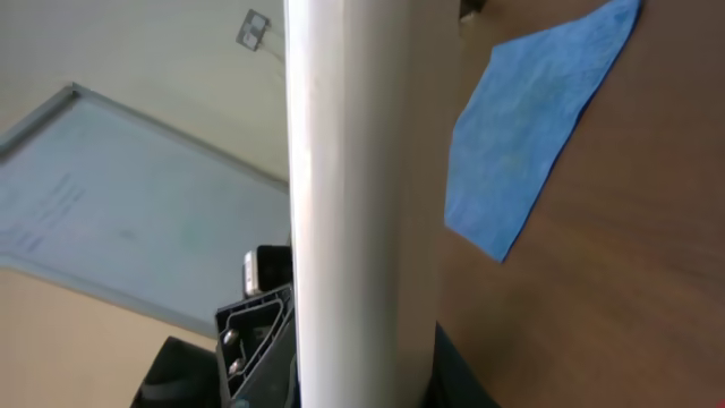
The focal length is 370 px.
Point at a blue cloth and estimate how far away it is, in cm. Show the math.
Position in the image: (532, 125)
Edges: (456, 231), (573, 20)
Span in the image = sqrt((573 - 456)^2 + (231 - 20)^2) = 241 px
True span ≈ 30.5 cm
Depth = focal length * true span / span in the image = 370 * 30.5 / 241 = 46.8 cm
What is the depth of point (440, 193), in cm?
6.6
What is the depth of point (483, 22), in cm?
77.4
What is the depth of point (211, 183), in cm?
145.3
